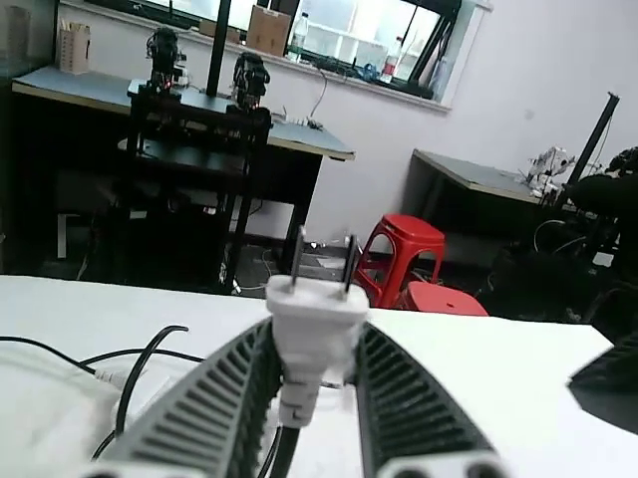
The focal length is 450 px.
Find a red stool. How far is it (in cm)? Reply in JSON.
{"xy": [422, 296], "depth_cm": 150.5}
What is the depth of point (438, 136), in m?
2.444
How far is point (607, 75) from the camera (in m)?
2.543
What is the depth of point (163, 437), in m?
0.081
